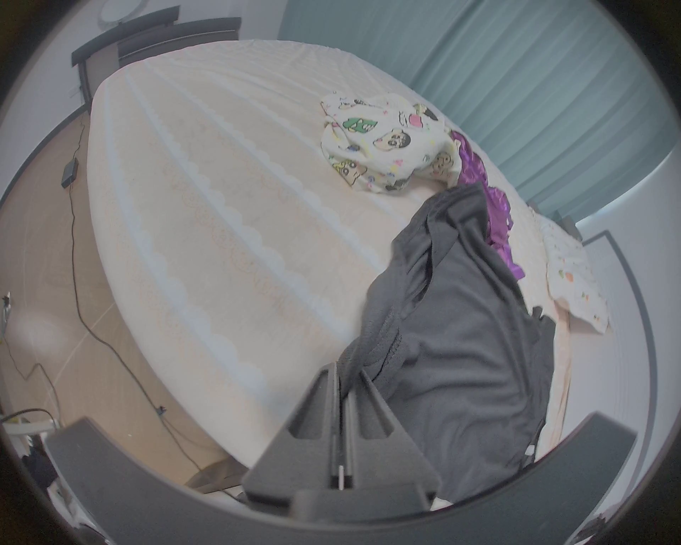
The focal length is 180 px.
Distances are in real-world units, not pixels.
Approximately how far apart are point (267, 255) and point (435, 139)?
0.250 meters

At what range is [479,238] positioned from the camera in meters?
0.251

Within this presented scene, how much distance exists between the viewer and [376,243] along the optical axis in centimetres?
20.1

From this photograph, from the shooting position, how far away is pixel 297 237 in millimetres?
168

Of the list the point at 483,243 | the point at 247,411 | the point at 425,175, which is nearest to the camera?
the point at 247,411

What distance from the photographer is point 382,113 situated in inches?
8.75

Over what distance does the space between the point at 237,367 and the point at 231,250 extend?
0.093m

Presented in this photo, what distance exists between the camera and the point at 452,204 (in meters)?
0.238

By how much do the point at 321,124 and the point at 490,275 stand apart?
37.3 centimetres

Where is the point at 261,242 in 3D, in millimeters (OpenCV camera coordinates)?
(-69, -27, 153)

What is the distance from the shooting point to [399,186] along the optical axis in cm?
22.8

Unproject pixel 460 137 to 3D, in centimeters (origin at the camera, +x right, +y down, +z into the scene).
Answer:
(25.8, -28.9, 29.3)

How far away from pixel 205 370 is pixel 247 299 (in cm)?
6.2

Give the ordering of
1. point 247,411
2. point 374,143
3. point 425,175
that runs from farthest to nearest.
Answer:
point 425,175 > point 374,143 > point 247,411

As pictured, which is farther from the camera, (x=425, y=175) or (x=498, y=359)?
(x=425, y=175)

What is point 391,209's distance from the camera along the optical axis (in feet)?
0.759

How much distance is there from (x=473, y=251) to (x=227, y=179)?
352mm

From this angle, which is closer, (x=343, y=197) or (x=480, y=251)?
(x=343, y=197)

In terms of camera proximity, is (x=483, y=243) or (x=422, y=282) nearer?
(x=422, y=282)

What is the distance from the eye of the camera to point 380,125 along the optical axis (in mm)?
211

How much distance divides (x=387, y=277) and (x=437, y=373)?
108 mm

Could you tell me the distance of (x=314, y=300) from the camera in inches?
6.04

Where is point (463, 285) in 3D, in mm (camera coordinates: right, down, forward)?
(172, 19, 228)
